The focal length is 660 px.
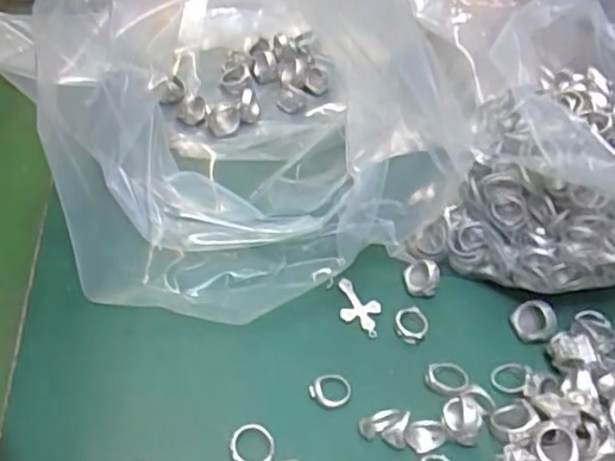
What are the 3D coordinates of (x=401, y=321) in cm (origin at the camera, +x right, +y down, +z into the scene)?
(6.0, 6.0, 46.7)

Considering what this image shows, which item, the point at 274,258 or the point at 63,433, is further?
the point at 274,258

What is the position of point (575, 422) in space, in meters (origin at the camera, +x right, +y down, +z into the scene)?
(0.149, 0.108, 0.421)

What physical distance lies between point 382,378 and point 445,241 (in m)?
0.11

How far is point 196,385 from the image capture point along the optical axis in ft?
1.33

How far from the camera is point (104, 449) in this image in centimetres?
38.4

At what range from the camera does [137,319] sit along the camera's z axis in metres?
0.42

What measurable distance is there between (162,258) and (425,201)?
0.662ft

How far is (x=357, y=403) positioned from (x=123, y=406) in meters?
0.14

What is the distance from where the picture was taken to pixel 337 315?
46.2 cm

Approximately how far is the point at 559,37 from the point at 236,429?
0.34 metres

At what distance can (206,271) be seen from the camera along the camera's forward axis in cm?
46.1

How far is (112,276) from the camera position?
441 mm

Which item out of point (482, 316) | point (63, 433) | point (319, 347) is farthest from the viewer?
point (482, 316)

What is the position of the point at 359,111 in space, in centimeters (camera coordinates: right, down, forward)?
(3.8, -9.3, 52.2)

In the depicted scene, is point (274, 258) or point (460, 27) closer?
point (274, 258)

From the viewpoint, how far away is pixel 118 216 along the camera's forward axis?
452 millimetres

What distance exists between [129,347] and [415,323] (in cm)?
18.9

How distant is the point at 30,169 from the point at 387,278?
1.12m

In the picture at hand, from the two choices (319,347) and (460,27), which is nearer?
(319,347)

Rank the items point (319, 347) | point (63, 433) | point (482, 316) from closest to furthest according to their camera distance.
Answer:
point (63, 433), point (319, 347), point (482, 316)

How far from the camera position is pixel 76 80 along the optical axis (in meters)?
0.44

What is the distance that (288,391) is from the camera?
0.42m
